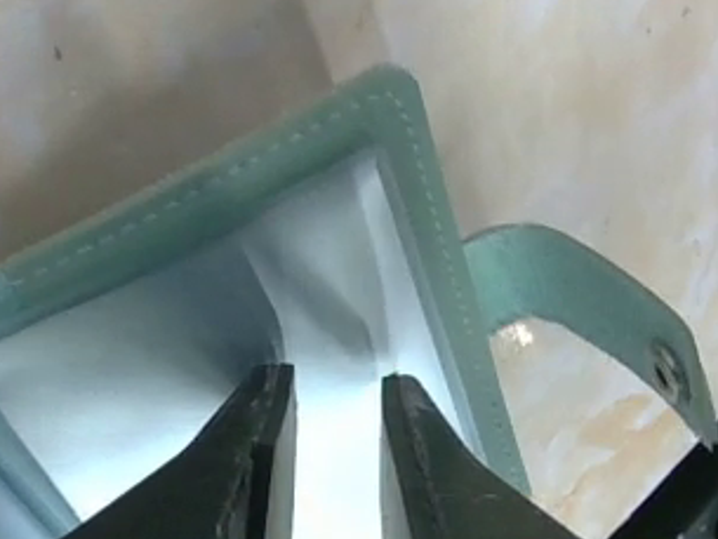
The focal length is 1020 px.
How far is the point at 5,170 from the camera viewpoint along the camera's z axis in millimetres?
132

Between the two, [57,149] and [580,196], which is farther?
[580,196]

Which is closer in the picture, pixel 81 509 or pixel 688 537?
pixel 81 509

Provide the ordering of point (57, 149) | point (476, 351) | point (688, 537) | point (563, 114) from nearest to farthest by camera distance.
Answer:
point (57, 149) → point (476, 351) → point (563, 114) → point (688, 537)

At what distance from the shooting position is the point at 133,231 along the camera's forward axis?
0.440 ft

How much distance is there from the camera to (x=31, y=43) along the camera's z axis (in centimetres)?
12.8

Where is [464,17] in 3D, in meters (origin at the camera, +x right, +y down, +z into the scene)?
(0.018, -0.044, 0.177)

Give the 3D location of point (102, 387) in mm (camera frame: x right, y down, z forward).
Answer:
(-37, 17, 145)

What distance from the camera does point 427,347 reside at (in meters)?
0.162

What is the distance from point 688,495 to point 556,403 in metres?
0.111

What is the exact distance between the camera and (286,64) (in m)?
0.156

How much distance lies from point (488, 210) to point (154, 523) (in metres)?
0.126

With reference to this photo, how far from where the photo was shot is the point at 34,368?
0.139 metres

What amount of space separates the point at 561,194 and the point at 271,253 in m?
0.093

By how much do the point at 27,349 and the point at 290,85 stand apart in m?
0.056

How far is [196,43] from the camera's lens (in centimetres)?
14.4

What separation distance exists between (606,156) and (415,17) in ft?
0.230

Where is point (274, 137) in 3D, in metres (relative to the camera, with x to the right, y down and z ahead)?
(-0.011, -0.018, 0.135)

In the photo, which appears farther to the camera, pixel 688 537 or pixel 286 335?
pixel 688 537

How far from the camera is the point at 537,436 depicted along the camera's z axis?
0.246 meters

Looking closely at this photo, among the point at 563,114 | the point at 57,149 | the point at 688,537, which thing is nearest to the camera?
the point at 57,149

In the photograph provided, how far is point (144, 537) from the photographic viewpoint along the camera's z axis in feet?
0.278
